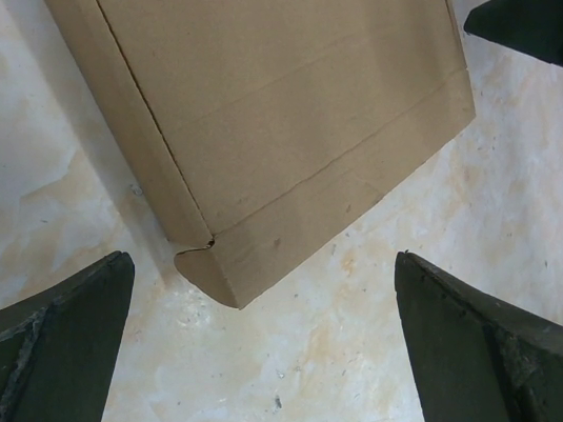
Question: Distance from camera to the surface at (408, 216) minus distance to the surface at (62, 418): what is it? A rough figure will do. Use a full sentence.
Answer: The range offset of the surface at (408, 216) beyond the surface at (62, 418) is 20cm.

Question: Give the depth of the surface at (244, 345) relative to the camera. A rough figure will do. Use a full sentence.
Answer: Along the camera's viewing axis, the surface at (244, 345) is 22cm out.

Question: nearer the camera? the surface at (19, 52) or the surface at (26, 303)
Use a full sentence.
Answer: Between the surface at (26, 303) and the surface at (19, 52), the nearer to the camera turns out to be the surface at (26, 303).

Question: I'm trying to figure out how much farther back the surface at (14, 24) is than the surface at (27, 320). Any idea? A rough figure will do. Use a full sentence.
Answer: Behind the surface at (27, 320), at a greater camera distance, sits the surface at (14, 24), by 6cm.

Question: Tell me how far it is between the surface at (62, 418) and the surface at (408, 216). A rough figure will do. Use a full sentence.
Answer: The vector from the surface at (62, 418) to the surface at (408, 216) has a length of 24cm.

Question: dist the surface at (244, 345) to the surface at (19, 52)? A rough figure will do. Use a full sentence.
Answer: A string stretched from the surface at (244, 345) to the surface at (19, 52) would measure 15cm.

